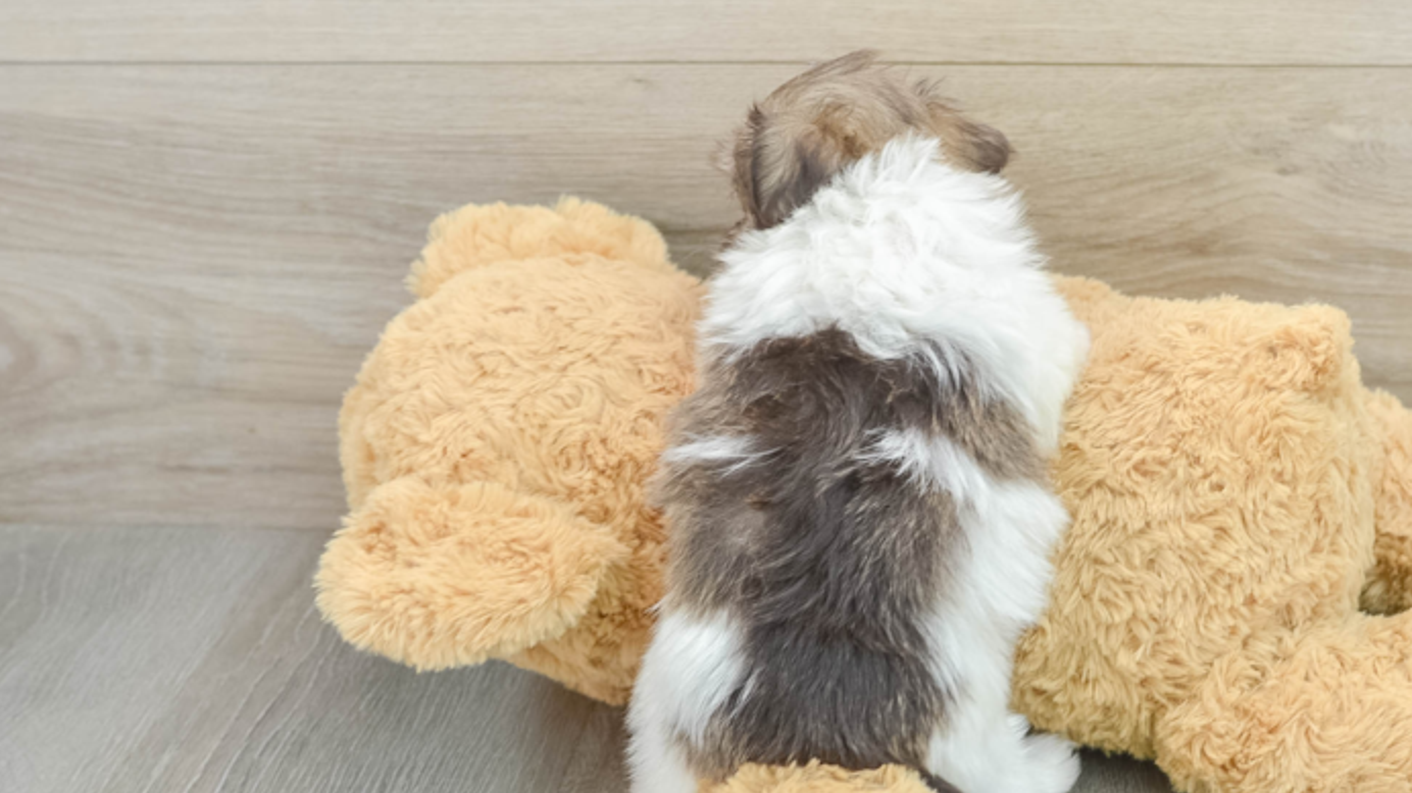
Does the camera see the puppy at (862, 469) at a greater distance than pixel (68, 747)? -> nope
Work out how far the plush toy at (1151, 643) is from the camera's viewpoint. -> about 75.5 centimeters
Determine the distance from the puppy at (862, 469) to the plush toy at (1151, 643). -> about 14.3 centimeters
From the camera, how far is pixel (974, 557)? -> about 69.9 centimeters
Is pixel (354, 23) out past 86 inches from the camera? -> nope
